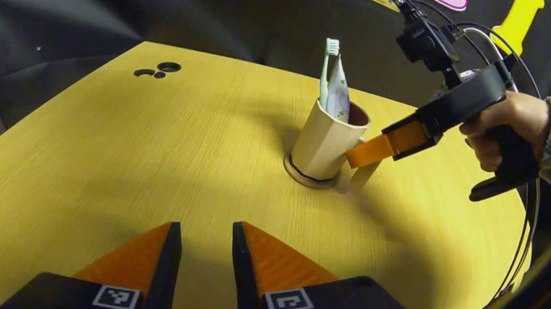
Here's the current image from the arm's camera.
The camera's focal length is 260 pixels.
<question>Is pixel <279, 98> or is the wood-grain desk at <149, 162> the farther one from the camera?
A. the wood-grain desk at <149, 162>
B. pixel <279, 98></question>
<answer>B</answer>
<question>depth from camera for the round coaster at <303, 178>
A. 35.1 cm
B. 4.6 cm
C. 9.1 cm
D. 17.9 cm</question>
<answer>A</answer>
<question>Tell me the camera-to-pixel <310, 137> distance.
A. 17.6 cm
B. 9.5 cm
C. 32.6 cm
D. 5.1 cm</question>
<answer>C</answer>
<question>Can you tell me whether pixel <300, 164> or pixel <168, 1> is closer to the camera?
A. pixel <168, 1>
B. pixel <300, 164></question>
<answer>B</answer>
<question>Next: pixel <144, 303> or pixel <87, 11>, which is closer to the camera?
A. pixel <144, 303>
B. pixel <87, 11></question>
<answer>A</answer>
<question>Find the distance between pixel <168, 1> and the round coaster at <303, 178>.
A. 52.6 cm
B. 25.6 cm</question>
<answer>A</answer>
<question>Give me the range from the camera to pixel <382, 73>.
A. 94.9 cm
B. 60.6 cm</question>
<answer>B</answer>
